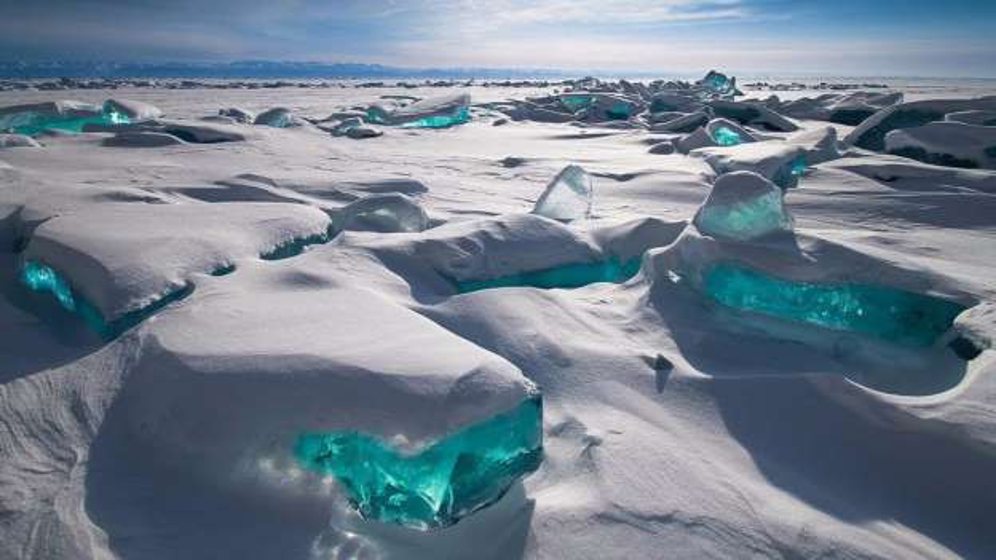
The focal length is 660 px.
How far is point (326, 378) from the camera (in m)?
1.89
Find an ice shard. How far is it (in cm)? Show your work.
Position in the image: (833, 303)
Edge pixels: (703, 281), (952, 323)
Apparent span = sqrt((952 - 703)**2 + (323 - 281)**2) = 253 px
Physical span ~ 105.4 cm
Depth = focal length * physical span / apparent span = 660 * 105.4 / 253 = 275.0 cm
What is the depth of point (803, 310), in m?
2.83
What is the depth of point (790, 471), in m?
1.99
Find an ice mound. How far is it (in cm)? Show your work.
Position in the image: (331, 398)
Edge pixels: (142, 356), (538, 442)
Apparent span = sqrt((538 - 142)**2 + (442 - 356)**2) = 405 px
Physical span ~ 114.5 cm
Depth = focal length * physical span / apparent span = 660 * 114.5 / 405 = 186.6 cm
